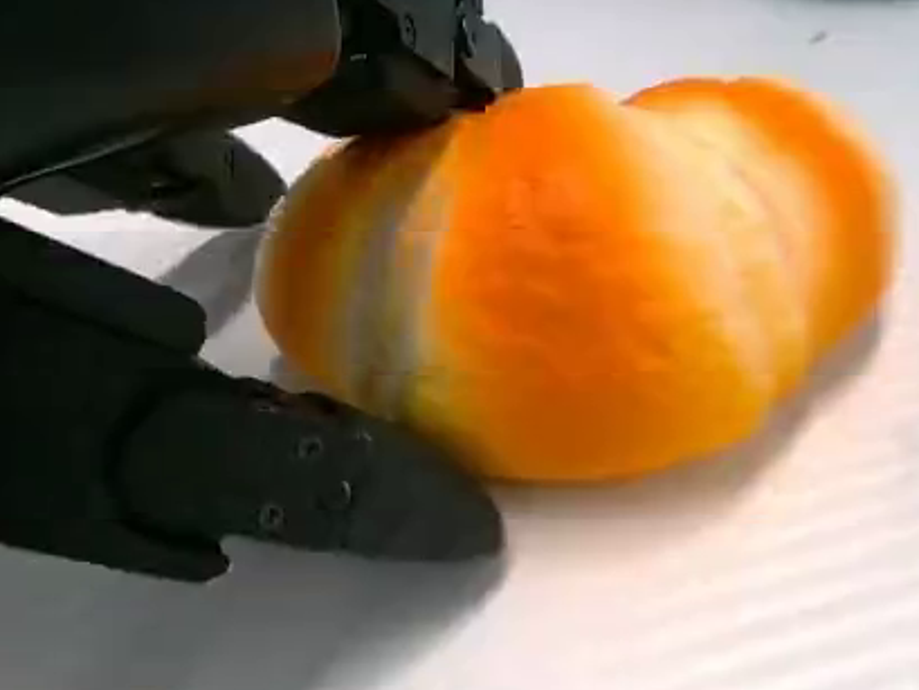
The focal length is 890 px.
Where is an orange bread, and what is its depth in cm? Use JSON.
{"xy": [578, 282], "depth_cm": 10.8}
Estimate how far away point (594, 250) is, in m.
0.11
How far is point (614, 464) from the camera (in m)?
0.11
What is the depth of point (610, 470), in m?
0.11
